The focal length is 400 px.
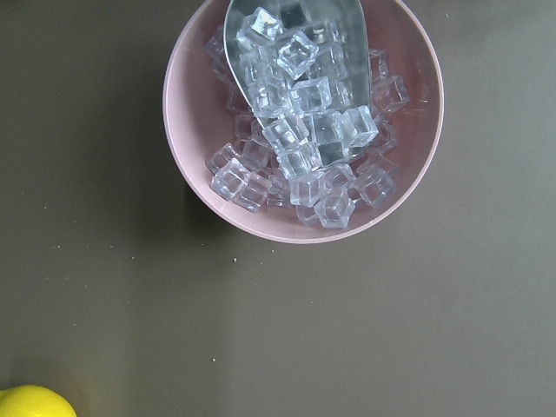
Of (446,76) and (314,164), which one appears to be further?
(446,76)

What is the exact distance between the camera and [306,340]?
388mm

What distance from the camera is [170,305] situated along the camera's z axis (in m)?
0.389

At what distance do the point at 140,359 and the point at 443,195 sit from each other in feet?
1.090

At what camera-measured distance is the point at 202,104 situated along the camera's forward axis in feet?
1.099

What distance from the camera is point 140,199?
0.387 m

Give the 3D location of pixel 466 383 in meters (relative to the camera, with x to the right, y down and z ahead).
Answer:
(0.181, 0.170, 0.387)

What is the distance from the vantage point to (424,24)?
1.236ft

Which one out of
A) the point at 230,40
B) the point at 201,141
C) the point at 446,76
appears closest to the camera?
the point at 230,40

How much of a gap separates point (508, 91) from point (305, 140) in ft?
0.725

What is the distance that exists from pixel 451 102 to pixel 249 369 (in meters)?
0.319

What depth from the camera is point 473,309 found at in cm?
38.5

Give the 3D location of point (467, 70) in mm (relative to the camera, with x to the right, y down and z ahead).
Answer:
(177, -128, 377)

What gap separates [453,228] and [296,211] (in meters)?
0.160

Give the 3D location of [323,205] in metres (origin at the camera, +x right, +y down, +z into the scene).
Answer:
(0.034, -0.001, 0.303)

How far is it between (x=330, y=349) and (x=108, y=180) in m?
0.269

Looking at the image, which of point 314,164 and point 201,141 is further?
point 201,141

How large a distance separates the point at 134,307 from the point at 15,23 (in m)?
0.297

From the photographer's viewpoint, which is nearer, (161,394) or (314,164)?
(314,164)

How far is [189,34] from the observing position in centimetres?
28.9

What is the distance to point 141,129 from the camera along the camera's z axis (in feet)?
1.262

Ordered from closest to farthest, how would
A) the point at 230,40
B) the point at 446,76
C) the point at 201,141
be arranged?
the point at 230,40
the point at 201,141
the point at 446,76

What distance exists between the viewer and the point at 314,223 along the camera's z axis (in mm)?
321
